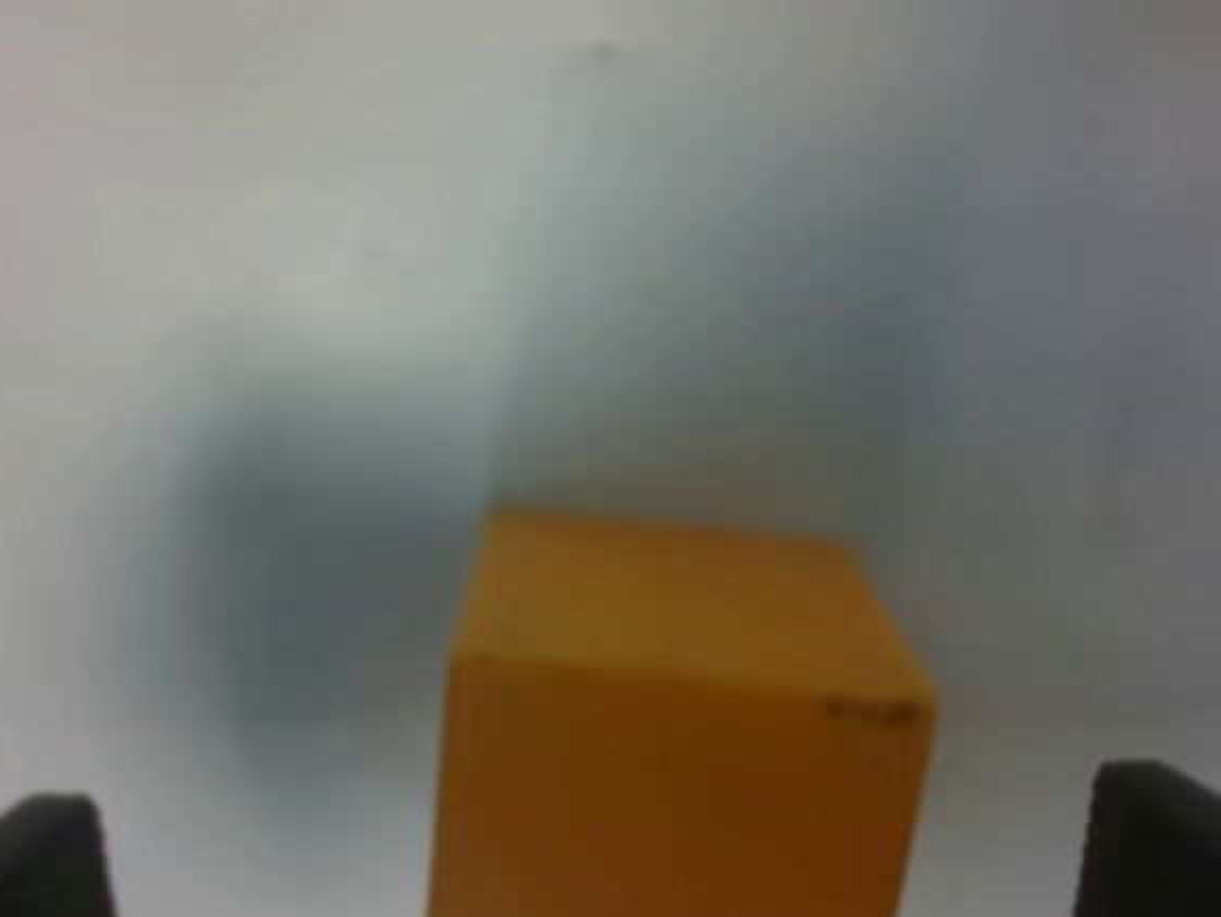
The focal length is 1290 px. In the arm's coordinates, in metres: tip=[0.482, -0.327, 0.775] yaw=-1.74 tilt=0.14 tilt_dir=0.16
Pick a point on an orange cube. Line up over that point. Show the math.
Orange cube: at (690, 716)
Spot straight below the gripper: (581, 853)
Offset right in the image ≈ 0.009 m
Offset up in the image ≈ 0.017 m
Image right, in the arm's axes = (cos(yaw), sin(yaw)) = (cos(-1.74), sin(-1.74)) = (-0.168, -0.986)
Image up, in the arm's axes = (-sin(yaw), cos(yaw)) = (0.986, -0.168)
Move = offset right × image right + offset up × image up = 0.009 × (-0.168, -0.986) + 0.017 × (0.986, -0.168) = (0.015, -0.012) m
New position = tip + move = (0.482, -0.327) + (0.015, -0.012) = (0.497, -0.339) m
Distance to move = √(0.015² + (-0.012)²) = 0.019 m
Lined up already (within 0.02 m)? 0.019 < 0.02, so yes
